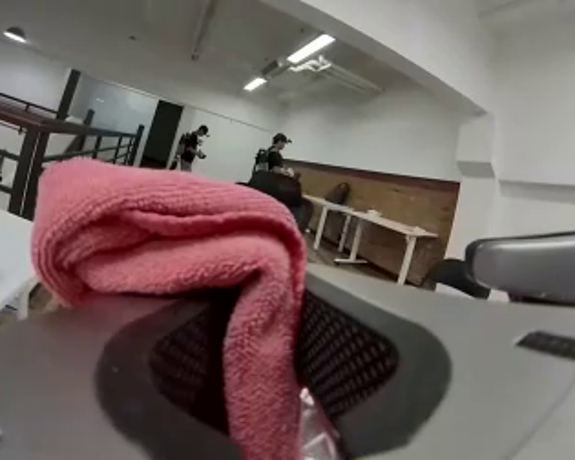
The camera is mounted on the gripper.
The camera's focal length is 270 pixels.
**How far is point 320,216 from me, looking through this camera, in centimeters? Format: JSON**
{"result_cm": 495.5}

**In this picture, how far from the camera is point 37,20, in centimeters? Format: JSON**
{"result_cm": 283.9}

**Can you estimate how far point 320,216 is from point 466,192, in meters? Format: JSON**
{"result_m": 2.622}

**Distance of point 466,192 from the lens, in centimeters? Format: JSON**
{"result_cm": 266.8}

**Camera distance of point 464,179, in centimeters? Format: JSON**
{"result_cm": 268.7}

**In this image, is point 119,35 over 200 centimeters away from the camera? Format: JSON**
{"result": true}

